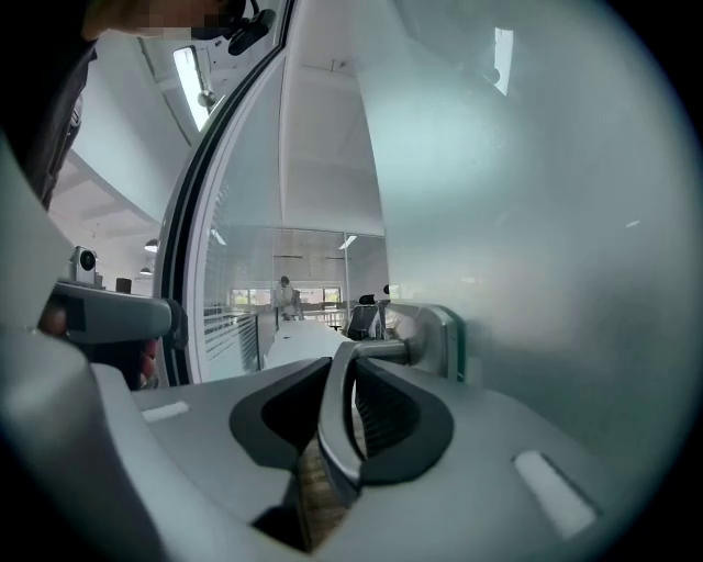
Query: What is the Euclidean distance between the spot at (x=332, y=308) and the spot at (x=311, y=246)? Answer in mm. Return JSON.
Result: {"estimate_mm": 1343}
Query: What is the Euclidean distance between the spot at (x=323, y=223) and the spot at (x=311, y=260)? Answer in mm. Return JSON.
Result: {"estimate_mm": 806}
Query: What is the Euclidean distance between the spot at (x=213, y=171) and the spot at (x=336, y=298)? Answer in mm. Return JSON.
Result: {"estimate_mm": 3165}
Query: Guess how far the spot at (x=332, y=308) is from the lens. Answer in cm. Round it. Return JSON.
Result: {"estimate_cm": 335}
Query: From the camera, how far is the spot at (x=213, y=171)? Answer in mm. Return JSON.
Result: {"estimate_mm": 297}
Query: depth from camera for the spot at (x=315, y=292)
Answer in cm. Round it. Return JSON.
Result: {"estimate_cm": 329}
